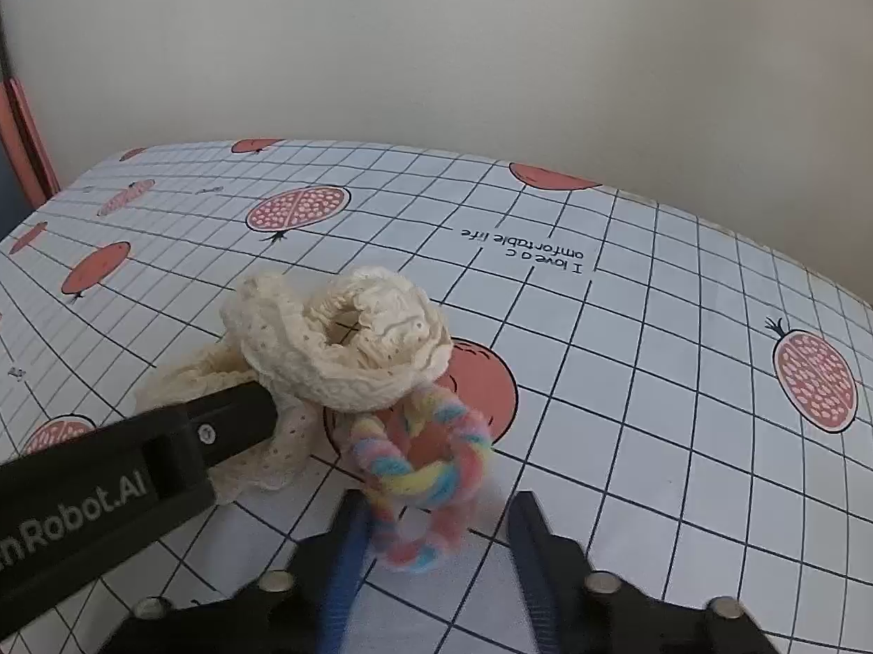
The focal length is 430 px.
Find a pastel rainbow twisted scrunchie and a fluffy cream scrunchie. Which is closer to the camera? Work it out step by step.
Pastel rainbow twisted scrunchie: at (444, 486), depth ≈ 10.6 cm
Fluffy cream scrunchie: at (397, 345), depth ≈ 14.1 cm
Compare the depths: 10.6 < 14.1
Answer: pastel rainbow twisted scrunchie
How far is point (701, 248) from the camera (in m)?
0.212
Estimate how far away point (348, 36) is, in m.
0.313
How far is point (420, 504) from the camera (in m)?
0.107
